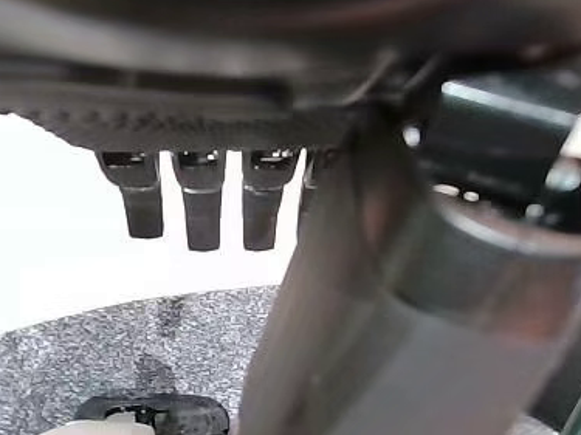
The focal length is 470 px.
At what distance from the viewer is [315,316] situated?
68 mm

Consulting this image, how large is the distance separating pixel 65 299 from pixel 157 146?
1.814 feet

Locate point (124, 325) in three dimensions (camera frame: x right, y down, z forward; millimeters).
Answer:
(-208, 137, 564)

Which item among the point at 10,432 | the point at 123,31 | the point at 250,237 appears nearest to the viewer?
the point at 123,31

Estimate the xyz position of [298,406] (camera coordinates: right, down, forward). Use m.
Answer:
(0.001, 0.030, 0.073)

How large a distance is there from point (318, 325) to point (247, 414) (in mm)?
32

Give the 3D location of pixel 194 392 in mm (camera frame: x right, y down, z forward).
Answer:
(-121, 221, 567)

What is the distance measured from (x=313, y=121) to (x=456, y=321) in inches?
1.27

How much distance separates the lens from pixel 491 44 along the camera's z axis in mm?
57

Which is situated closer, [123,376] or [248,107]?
[248,107]

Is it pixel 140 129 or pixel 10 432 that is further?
pixel 10 432

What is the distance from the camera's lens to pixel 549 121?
5.8 centimetres

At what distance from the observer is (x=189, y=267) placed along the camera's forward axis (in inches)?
24.13

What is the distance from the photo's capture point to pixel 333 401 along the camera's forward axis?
6.9 centimetres

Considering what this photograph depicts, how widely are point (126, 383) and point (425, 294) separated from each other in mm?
567

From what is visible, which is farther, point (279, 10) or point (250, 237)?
point (250, 237)

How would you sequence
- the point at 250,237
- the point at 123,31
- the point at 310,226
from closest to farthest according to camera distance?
1. the point at 123,31
2. the point at 310,226
3. the point at 250,237

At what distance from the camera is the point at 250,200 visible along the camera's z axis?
150mm

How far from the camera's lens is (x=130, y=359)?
55.5 centimetres

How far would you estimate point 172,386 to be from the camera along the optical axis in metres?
0.562

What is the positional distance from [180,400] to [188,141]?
1.763ft

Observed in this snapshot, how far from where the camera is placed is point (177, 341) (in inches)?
22.80

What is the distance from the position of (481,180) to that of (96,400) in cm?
57.3
